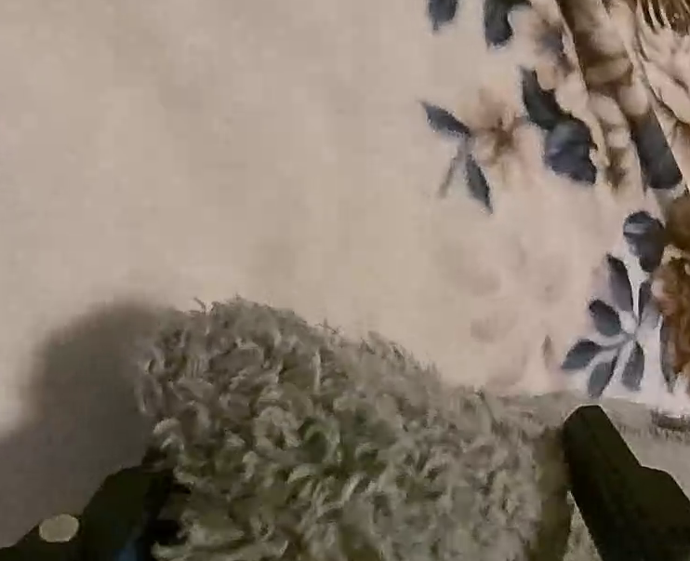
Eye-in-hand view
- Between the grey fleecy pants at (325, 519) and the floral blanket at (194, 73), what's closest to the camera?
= grey fleecy pants
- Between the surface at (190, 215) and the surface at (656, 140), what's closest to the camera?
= surface at (190, 215)
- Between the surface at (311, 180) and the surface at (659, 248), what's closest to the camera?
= surface at (311, 180)
